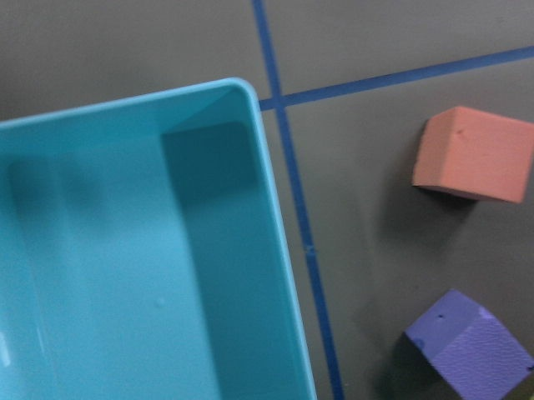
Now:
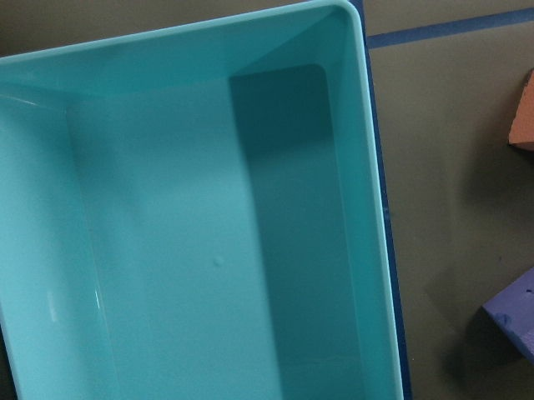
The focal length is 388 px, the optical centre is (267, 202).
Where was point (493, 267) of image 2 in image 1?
[411, 296]
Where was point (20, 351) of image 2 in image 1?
out of view
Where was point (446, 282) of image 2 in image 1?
[371, 311]
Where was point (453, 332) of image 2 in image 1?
[381, 356]
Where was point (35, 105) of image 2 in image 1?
out of view
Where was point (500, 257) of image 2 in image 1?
[416, 286]
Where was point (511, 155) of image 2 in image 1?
[418, 195]
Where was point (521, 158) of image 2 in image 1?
[426, 197]
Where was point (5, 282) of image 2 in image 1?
out of view
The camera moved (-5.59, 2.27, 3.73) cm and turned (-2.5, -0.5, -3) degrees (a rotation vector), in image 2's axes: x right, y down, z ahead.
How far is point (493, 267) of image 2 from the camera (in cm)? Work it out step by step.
Match in image 1: (411, 296)
Lens distortion: small
Corrected for the turn = (411, 296) rotated by (2.5, 0.5, 3) degrees = (409, 286)
Disparity in x = 409 - 493 = -84 px
Pixels from centre = 409 - 267 = 142 px
Depth = (focal length × move right - pixels from centre × move ahead) / disparity = (388 × (-5.59) - 142 × 3.73) / (-84) = (-2168.92 - 529.66) / (-84) = -2698.58 / (-84) = 32.1 cm
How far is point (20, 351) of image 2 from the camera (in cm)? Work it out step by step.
Match in image 1: out of view, so can't triangulate
Estimated depth ≈ 25.6 cm
